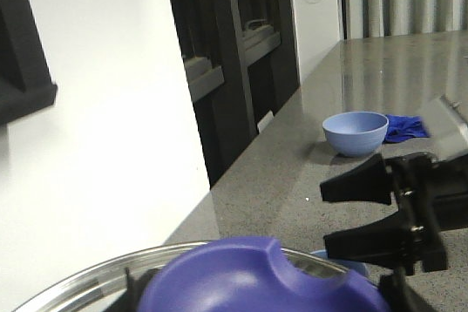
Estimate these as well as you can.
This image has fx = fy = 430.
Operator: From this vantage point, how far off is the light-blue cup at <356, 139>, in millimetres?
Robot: 908
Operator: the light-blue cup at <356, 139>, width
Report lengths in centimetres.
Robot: 12.8
